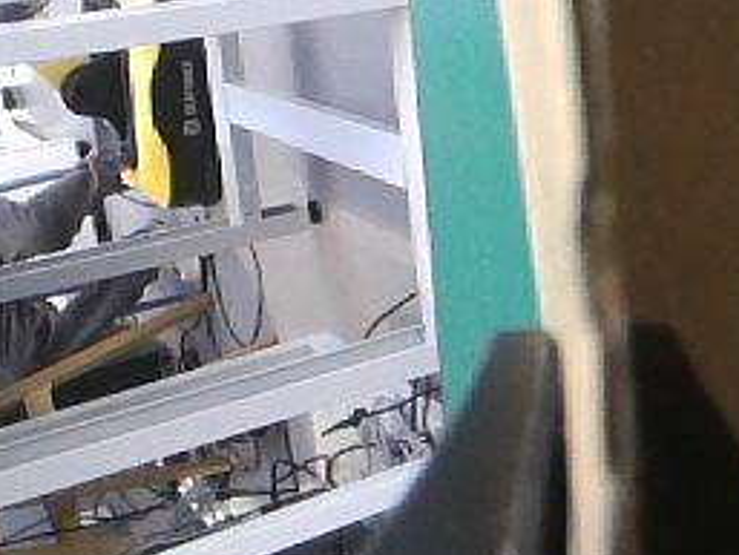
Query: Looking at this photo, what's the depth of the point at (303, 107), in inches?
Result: It's roughly 117.1 in from the lens.
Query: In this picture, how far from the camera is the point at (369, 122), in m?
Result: About 2.725 m.
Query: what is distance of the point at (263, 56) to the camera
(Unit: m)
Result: 3.215 m.
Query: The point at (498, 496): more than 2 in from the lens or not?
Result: yes
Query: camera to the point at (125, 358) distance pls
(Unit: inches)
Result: I'd say 160.4 in.
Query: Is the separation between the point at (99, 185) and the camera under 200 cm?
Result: no
